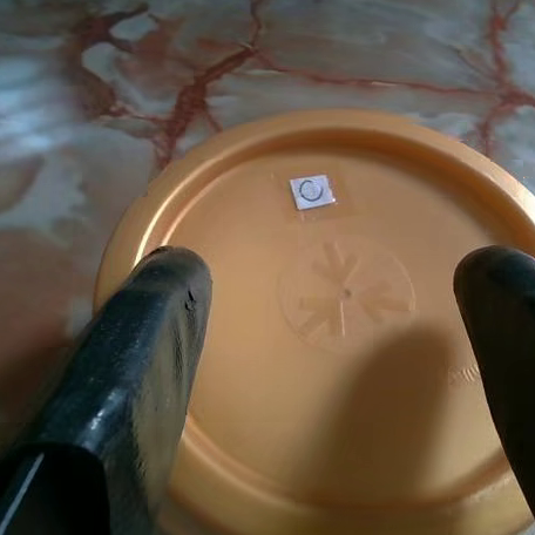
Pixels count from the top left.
farther from camera (the plate vs the small white sticker): small white sticker
the small white sticker span across (cm): 1
